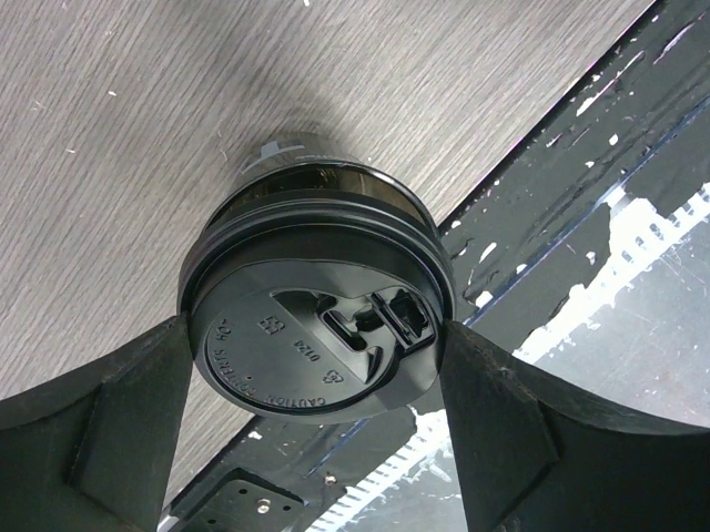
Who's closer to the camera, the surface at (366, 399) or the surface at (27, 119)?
The surface at (366, 399), I think.
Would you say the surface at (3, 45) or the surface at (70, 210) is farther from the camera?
The surface at (70, 210) is deeper.
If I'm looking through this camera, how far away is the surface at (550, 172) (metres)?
Close to 0.273 m.
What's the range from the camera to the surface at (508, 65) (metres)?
The surface at (508, 65) sits about 0.239 m away.
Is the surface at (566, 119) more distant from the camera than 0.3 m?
No
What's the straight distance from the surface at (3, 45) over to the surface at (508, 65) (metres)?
About 0.228 m apart.
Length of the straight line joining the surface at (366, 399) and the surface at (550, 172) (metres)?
Close to 0.182 m.
